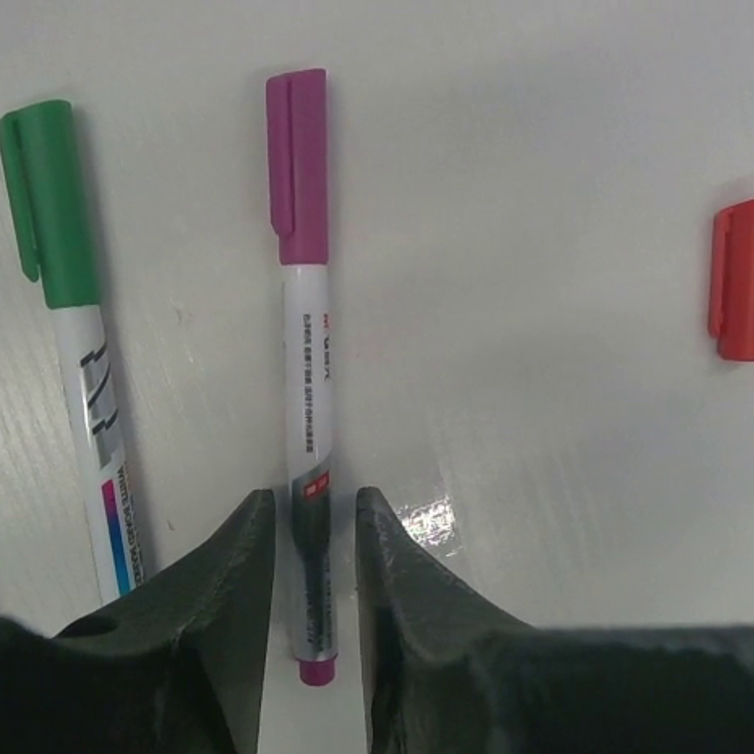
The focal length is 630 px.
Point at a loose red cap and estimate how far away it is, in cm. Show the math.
Pixel: (746, 276)
Endpoints: (735, 361), (750, 199)
Apparent size = sqrt((750 - 735)^2 + (361 - 199)^2) = 163 px
Actual size: about 4.0 cm
Depth = focal length * actual size / apparent size = 630 * 4.0 / 163 = 15.5 cm
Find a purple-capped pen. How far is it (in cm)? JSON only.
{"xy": [304, 325], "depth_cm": 14.0}
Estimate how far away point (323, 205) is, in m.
0.137
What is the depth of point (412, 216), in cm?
14.8
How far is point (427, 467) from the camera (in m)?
0.157
